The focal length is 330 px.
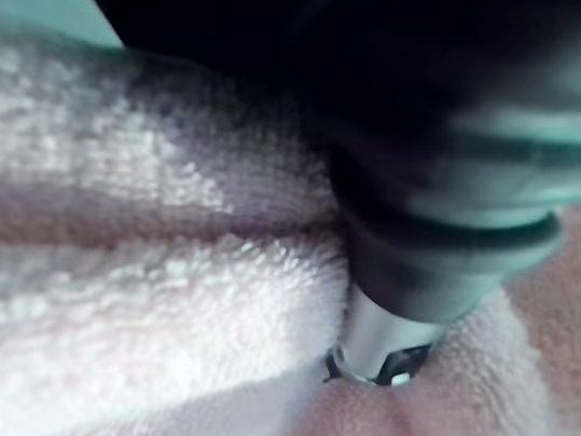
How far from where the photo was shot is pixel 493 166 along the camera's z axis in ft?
0.20

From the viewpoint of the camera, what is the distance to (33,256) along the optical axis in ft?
0.25

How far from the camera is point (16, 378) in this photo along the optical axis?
0.07 m

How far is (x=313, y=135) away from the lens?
97 millimetres

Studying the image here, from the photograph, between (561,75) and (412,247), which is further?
(412,247)

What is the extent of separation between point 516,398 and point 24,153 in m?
0.14

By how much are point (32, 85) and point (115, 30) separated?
0.03 metres

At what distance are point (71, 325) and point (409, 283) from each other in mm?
82

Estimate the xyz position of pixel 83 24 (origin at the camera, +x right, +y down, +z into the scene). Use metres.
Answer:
(-0.101, -0.095, 0.170)

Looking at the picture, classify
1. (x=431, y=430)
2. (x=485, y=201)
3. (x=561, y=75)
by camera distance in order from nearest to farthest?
(x=561, y=75)
(x=485, y=201)
(x=431, y=430)

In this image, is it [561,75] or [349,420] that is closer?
[561,75]

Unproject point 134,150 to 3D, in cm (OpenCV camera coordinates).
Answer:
(-3.9, -1.7, 8.6)

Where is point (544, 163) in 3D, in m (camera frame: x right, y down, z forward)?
(0.046, -0.010, 0.056)

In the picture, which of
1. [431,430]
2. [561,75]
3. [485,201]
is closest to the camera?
[561,75]

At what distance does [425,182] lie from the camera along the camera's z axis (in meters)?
0.07

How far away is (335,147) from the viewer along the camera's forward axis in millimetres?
87

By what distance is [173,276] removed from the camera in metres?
0.09

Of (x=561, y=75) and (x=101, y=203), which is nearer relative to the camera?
(x=561, y=75)

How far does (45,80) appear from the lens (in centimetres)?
8.0

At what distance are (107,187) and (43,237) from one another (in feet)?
0.06

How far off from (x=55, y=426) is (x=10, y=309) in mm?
31

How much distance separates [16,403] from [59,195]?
47 millimetres

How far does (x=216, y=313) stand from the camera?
3.54 inches
